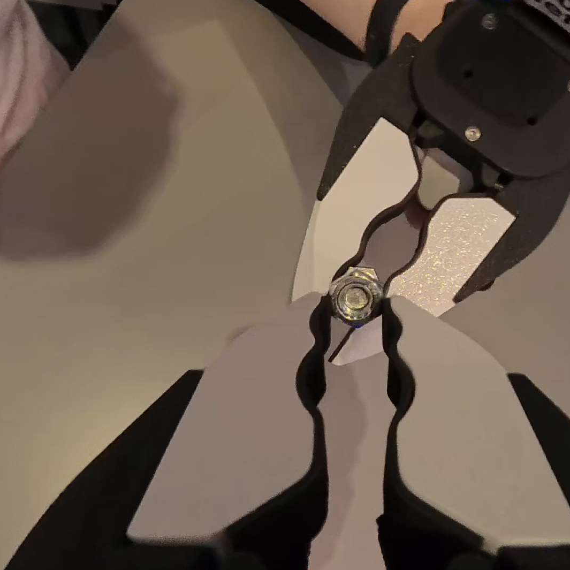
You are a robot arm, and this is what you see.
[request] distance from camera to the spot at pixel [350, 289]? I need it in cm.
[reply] 13.6cm.
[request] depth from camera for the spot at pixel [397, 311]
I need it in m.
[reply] 0.112m.
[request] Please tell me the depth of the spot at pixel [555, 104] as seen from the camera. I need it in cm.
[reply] 15.7cm.
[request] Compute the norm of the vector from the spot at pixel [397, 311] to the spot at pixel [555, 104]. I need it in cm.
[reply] 11.4cm.
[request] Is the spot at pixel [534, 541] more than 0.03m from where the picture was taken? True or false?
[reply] True.
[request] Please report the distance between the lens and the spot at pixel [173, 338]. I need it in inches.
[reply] 11.9in.
